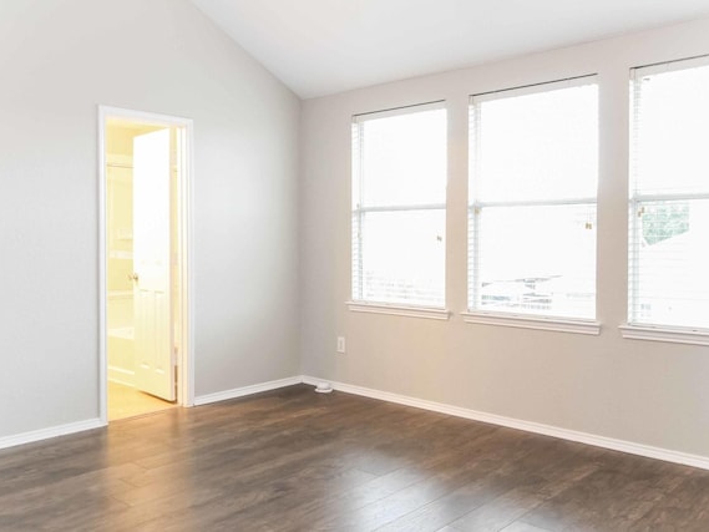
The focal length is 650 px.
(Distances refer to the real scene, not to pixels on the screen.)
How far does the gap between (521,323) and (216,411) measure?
2.18m

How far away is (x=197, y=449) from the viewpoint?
3.76m

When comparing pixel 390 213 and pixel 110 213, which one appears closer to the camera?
pixel 390 213

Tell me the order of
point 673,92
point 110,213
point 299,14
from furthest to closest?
1. point 110,213
2. point 299,14
3. point 673,92

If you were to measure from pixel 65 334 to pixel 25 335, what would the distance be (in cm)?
24

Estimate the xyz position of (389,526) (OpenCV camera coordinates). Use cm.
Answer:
(15, 110, 275)

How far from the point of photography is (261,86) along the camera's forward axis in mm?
5102

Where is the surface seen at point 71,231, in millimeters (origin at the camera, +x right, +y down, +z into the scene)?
(-1740, -215, 3996)

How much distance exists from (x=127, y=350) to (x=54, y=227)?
1855 mm

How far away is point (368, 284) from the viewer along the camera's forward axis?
5.12 metres

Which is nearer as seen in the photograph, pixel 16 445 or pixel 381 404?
pixel 16 445

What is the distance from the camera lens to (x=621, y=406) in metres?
3.77

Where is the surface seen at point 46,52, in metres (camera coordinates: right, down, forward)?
(-1.82, -1.26, 3.85)

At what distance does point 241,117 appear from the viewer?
497 centimetres

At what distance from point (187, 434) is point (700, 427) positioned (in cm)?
293

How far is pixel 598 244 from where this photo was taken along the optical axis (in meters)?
3.84

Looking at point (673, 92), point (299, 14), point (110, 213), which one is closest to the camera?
point (673, 92)

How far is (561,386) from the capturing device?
4.01 m

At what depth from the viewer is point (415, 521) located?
2.81m

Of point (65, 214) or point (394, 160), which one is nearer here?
point (65, 214)

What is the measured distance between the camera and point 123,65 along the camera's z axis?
422 centimetres

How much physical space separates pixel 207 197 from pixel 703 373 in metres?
3.37

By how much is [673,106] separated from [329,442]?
270cm
